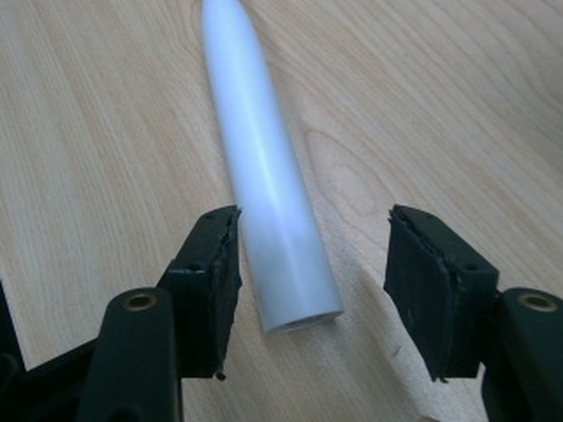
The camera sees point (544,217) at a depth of 13.9cm.
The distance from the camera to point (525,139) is 15.2cm.
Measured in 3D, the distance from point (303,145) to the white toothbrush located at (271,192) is 4.7cm.
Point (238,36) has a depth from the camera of 16.1cm.
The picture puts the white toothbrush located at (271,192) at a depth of 11.7cm.
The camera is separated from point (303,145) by 15.8cm.
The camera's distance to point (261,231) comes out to 12.4cm.
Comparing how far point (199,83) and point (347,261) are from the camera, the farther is point (199,83).
